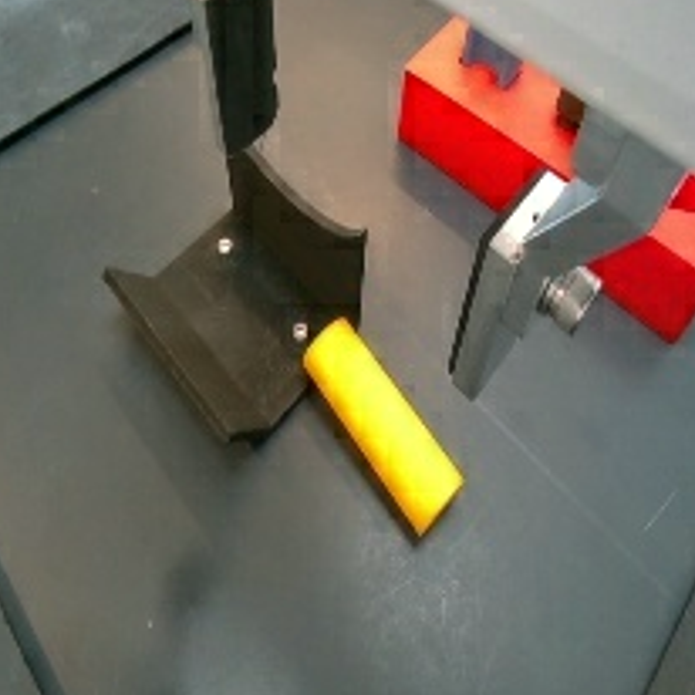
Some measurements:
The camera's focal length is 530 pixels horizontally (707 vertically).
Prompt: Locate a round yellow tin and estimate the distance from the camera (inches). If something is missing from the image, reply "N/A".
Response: N/A

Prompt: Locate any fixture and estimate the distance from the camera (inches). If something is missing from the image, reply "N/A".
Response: (241, 312), 13.4 in

